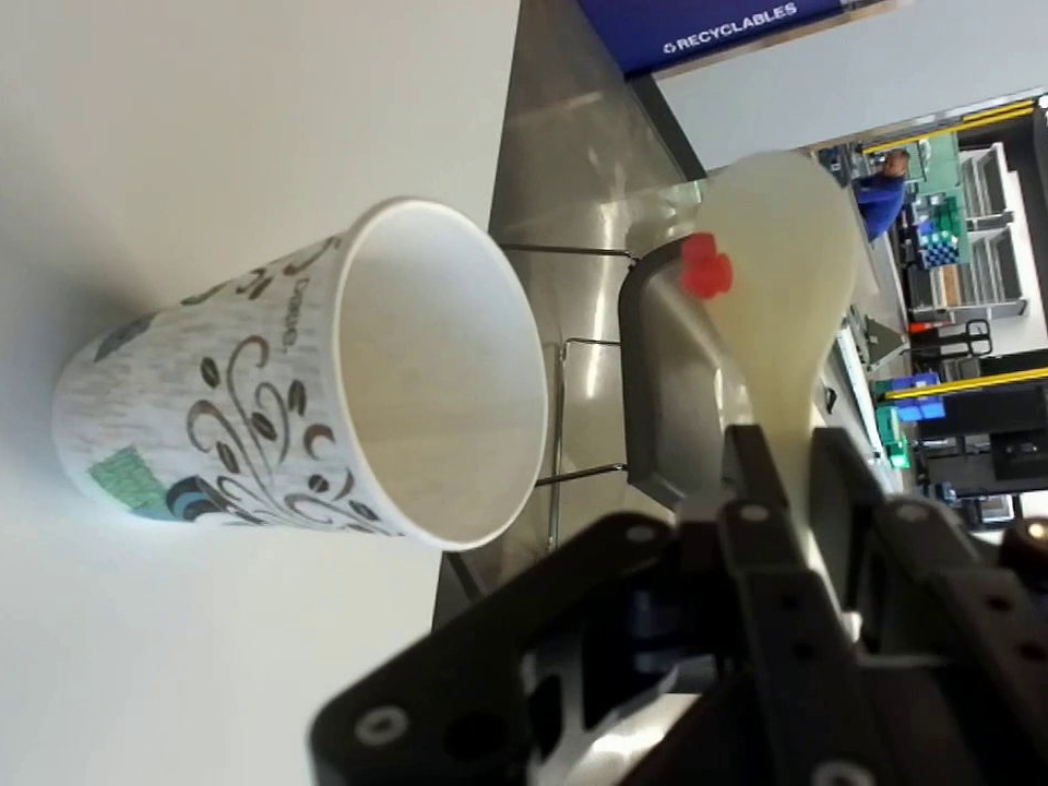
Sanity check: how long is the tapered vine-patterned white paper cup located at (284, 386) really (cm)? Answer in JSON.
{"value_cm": 12.6}
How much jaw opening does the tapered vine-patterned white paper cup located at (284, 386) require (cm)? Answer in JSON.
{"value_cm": 7.0}
